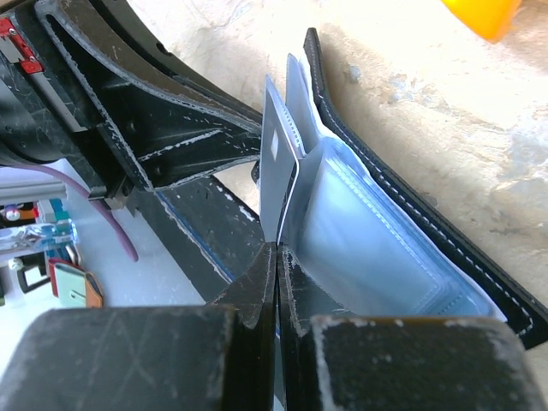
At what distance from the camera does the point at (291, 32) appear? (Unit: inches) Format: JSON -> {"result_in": 7.3}
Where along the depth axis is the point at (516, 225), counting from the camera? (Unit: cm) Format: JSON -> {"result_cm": 12.2}
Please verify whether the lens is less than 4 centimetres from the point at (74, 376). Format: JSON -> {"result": true}
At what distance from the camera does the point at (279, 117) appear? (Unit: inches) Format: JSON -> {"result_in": 5.4}
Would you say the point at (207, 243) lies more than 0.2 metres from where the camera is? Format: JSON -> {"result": true}
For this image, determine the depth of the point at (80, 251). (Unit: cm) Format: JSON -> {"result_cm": 68.8}
